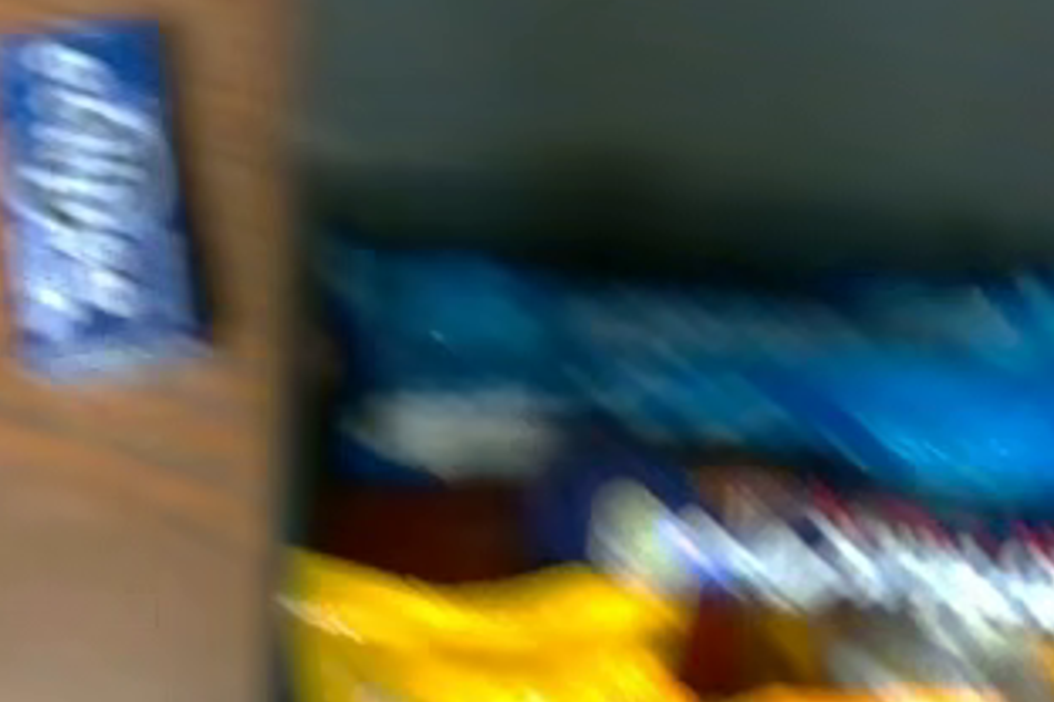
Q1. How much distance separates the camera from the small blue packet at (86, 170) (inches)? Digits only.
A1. 9.3

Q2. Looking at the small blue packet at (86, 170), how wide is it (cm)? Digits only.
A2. 3.9

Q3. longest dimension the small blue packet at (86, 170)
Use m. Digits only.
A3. 0.079

